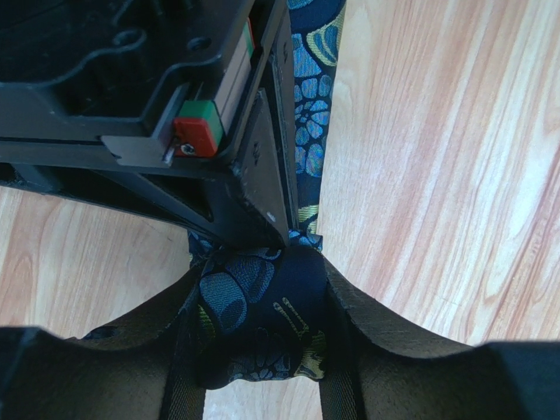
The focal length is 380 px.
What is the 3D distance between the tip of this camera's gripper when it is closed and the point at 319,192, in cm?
3.5

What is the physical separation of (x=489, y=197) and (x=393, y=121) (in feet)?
0.17

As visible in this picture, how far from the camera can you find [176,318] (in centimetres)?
8.2

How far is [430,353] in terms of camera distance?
0.04 meters

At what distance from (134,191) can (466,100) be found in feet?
0.44

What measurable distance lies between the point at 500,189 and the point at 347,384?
12.7 cm

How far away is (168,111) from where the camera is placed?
5.6cm

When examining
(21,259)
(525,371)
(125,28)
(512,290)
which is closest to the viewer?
(525,371)

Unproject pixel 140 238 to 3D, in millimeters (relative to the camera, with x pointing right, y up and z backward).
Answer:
(-57, -11, -151)

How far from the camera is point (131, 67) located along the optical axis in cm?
5.5

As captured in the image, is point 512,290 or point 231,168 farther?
point 512,290

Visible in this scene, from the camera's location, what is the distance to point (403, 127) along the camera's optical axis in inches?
6.19

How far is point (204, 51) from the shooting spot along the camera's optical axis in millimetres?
58

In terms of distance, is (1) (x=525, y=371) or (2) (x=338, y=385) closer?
(1) (x=525, y=371)

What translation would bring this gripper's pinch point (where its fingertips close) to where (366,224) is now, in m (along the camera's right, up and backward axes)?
(0.042, 0.014, -0.011)

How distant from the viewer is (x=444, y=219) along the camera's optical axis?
16.3cm

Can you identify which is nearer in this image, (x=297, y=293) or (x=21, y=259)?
(x=297, y=293)

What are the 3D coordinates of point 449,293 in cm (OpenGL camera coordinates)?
(7.3, -3.6, -16.6)

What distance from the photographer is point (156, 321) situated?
3.15 inches

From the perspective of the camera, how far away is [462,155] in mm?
161

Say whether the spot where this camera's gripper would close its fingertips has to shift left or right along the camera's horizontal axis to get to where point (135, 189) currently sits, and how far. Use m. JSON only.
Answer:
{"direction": "left", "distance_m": 0.037}

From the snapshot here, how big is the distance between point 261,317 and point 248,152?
54 mm

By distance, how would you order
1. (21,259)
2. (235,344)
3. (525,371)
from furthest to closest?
(21,259) > (235,344) > (525,371)

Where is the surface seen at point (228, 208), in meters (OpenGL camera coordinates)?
(-0.014, 0.000, -0.105)

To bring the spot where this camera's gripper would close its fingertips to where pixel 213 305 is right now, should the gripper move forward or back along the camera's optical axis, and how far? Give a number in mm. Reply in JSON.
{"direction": "back", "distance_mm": 38}

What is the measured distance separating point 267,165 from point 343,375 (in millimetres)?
49

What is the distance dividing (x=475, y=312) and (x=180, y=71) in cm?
16.3
